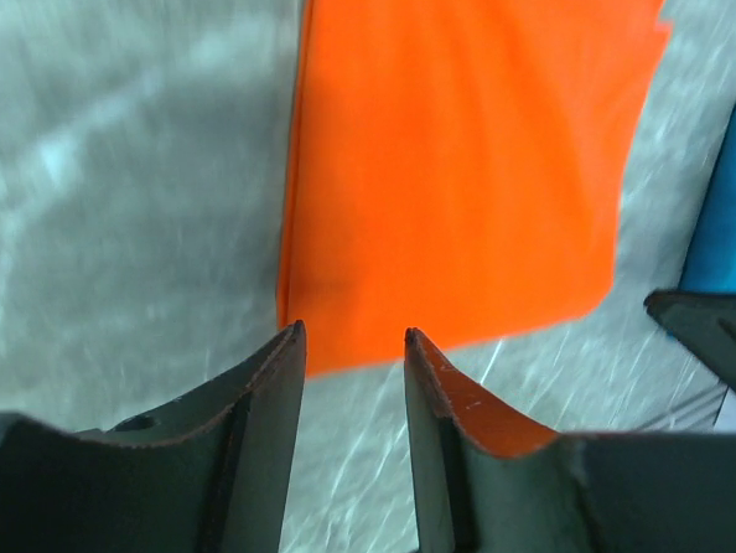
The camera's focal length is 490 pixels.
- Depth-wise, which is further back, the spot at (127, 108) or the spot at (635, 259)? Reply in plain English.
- Farther: the spot at (635, 259)
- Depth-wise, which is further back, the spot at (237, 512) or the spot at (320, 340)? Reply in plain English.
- Farther: the spot at (320, 340)
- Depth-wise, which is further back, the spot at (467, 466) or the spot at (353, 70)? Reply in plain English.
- Farther: the spot at (353, 70)
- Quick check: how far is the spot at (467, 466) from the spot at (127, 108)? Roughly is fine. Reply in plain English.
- It's about 15 cm.
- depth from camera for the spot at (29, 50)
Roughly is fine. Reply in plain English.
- About 14 cm from the camera.
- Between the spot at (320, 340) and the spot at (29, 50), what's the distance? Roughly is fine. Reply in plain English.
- I get 14 cm.
